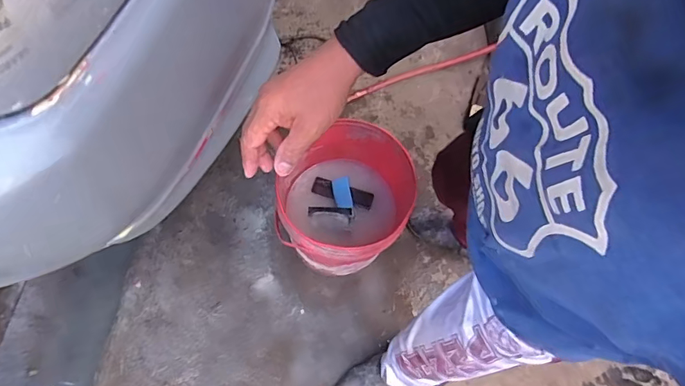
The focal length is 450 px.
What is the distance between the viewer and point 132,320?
119.1 cm

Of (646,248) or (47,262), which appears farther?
(47,262)

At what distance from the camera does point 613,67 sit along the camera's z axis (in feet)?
0.64

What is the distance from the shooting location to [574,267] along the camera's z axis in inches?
9.60

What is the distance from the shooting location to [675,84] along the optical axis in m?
0.17

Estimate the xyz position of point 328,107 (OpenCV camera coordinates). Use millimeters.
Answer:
(-13, -79, 417)

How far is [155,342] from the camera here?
117.9cm

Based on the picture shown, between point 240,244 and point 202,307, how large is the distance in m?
0.20

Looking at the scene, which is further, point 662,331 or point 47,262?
point 47,262

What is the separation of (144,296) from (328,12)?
1.14m

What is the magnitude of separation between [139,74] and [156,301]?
963mm

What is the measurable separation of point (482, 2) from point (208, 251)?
1.06 metres

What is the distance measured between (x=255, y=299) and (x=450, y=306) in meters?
0.71

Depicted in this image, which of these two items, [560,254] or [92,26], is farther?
[92,26]

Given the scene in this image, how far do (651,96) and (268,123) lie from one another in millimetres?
307

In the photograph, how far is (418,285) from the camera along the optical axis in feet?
4.21

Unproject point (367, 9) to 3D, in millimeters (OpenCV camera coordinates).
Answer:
(23, -169, 419)

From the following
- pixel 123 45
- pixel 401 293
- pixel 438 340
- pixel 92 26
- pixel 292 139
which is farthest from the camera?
pixel 401 293

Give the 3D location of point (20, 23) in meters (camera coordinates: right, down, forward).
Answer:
(-0.185, -0.097, 0.261)

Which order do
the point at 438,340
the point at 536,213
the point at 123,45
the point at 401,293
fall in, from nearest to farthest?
the point at 536,213
the point at 123,45
the point at 438,340
the point at 401,293

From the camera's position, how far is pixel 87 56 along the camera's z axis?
33.0 cm

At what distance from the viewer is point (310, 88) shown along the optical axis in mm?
412

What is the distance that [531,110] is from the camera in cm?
27.2
